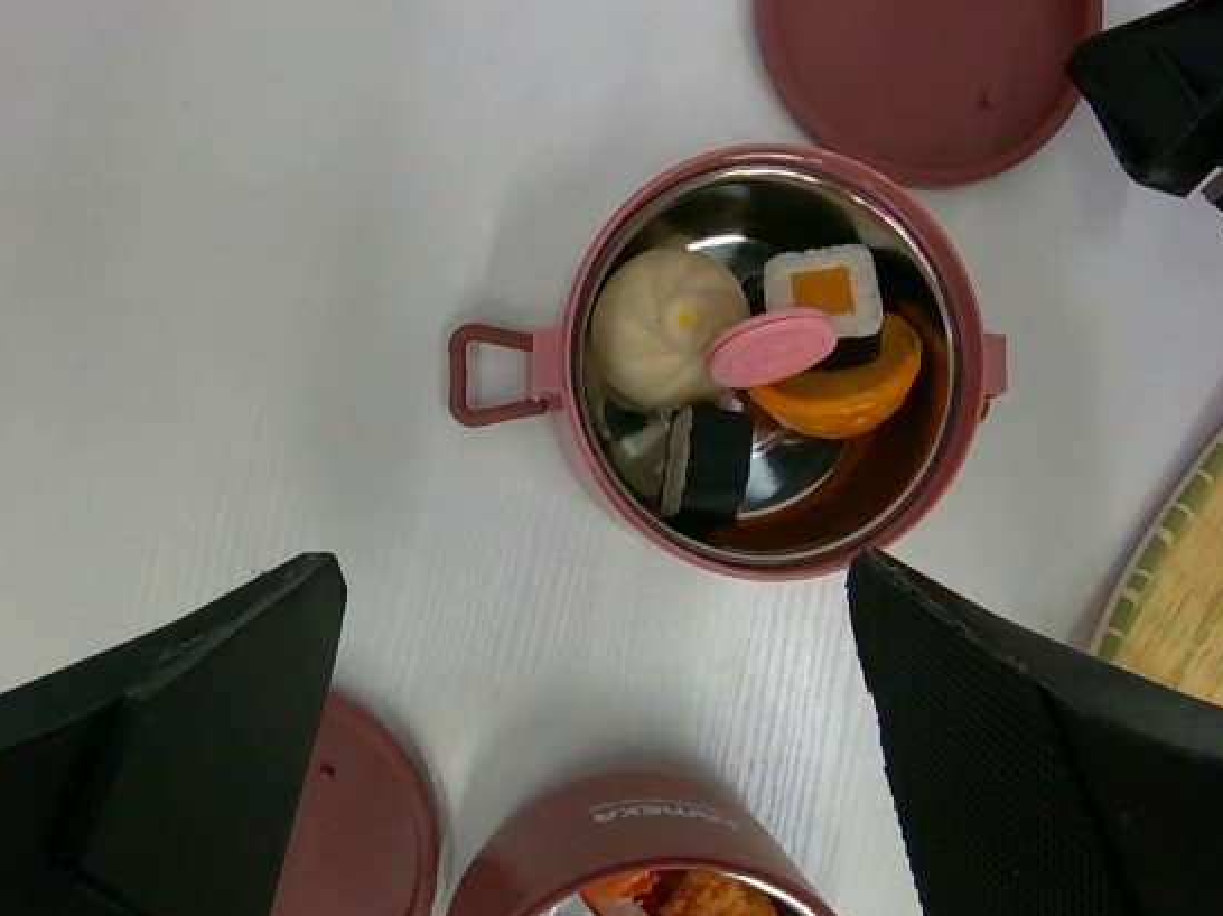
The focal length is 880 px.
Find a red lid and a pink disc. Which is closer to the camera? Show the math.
Red lid: pixel (921, 68), depth ≈ 35.8 cm
Pink disc: pixel (778, 346), depth ≈ 29.2 cm
Depths: 29.2 < 35.8
Answer: pink disc
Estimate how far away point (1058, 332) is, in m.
0.367
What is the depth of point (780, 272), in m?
0.325
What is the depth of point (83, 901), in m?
0.077
